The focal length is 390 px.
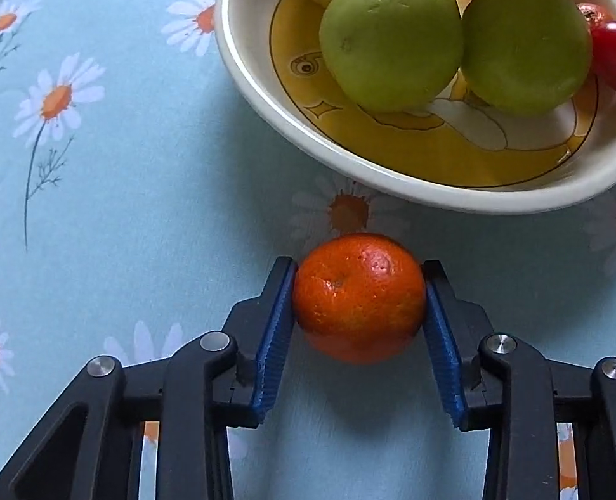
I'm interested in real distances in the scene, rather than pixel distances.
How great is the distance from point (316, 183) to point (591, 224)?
11.4cm

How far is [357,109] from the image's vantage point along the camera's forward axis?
0.143m

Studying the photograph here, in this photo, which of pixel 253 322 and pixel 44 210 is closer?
pixel 253 322

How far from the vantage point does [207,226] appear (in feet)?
0.461

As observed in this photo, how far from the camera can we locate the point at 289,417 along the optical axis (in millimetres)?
121

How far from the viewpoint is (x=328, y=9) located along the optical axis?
11.2 centimetres

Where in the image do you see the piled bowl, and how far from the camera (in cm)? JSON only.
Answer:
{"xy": [489, 198], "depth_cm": 9.8}

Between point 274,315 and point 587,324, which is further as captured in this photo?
point 587,324

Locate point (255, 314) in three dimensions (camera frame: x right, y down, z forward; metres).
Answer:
(-0.013, 0.016, 0.097)

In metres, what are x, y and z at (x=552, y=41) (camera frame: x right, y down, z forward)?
(0.081, -0.067, 0.098)

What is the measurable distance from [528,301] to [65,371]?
0.176m

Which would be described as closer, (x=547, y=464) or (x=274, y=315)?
(x=547, y=464)

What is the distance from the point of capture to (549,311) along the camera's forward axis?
123mm

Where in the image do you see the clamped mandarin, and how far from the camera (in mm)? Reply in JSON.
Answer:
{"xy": [359, 305], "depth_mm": 99}

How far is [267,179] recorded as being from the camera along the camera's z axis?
144 mm

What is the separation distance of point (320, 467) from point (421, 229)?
0.091 m

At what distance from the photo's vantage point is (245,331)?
91mm

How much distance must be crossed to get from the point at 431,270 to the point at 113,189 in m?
0.126

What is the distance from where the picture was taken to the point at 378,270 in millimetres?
101
